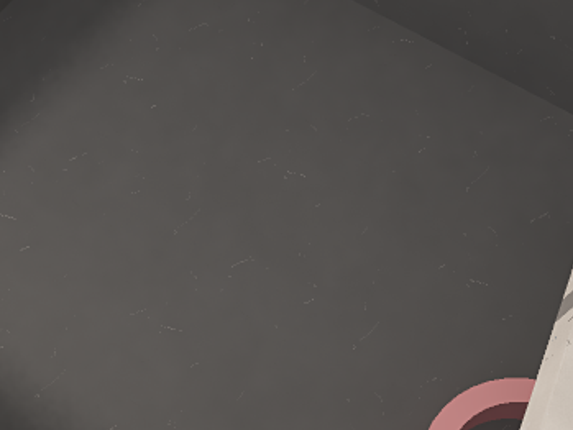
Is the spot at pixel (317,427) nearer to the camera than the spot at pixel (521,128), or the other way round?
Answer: the spot at pixel (317,427)
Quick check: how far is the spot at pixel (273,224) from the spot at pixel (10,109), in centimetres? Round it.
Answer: 17 cm
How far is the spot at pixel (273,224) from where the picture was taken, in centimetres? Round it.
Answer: 58 cm
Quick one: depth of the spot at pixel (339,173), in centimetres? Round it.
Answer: 60 cm
